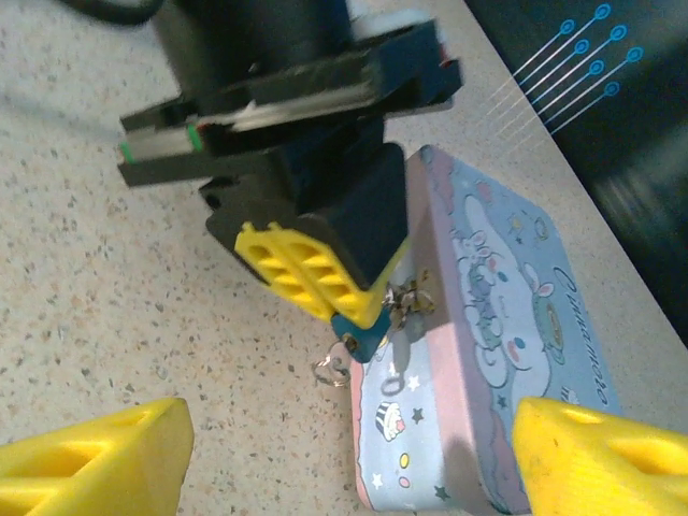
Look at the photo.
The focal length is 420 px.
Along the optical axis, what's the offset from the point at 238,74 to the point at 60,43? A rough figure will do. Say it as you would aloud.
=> Twelve centimetres.
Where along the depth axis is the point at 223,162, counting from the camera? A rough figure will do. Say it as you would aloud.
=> Twelve centimetres.
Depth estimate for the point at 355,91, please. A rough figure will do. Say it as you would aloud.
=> Nine centimetres.
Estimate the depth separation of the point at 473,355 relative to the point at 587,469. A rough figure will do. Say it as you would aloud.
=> Eleven centimetres.
